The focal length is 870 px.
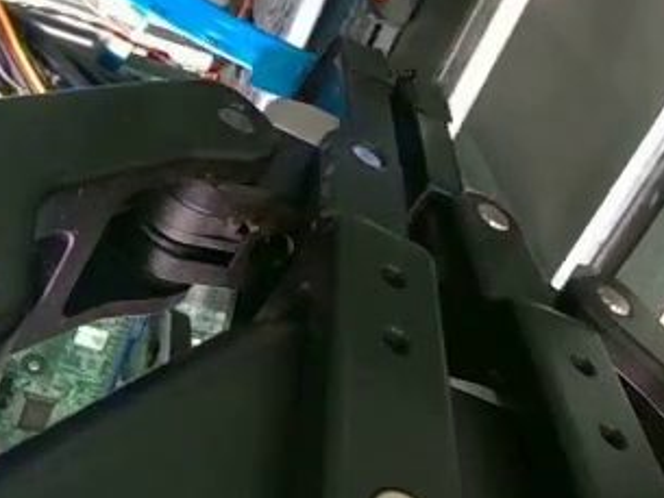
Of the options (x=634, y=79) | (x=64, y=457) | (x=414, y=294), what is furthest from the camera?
(x=634, y=79)

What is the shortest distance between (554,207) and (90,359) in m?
0.239

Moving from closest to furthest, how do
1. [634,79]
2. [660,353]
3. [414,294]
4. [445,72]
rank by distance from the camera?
[414,294], [660,353], [445,72], [634,79]

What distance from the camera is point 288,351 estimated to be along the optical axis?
0.283 feet

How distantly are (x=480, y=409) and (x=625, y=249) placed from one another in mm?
118

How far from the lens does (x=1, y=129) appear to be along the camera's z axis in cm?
8.6

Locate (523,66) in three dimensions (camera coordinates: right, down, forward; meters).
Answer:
(0.067, -0.064, 0.298)

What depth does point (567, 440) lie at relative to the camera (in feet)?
0.273

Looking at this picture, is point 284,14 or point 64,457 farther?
point 284,14

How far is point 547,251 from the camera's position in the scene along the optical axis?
249 millimetres

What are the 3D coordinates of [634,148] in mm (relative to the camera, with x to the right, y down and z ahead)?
(67, -22, 191)

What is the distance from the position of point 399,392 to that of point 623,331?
50 mm

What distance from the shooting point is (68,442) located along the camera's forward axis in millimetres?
67

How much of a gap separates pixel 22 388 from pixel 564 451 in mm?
367

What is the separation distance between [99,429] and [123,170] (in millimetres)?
32

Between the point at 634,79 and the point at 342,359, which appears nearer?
the point at 342,359

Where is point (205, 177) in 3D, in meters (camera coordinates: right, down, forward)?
(-0.015, -0.009, 0.105)

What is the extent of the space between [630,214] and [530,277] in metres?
0.091

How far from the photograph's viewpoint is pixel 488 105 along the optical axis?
0.319 meters

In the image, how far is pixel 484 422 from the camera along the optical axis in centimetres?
9.1

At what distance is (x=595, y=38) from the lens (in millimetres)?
253

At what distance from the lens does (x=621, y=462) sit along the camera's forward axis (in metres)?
0.083
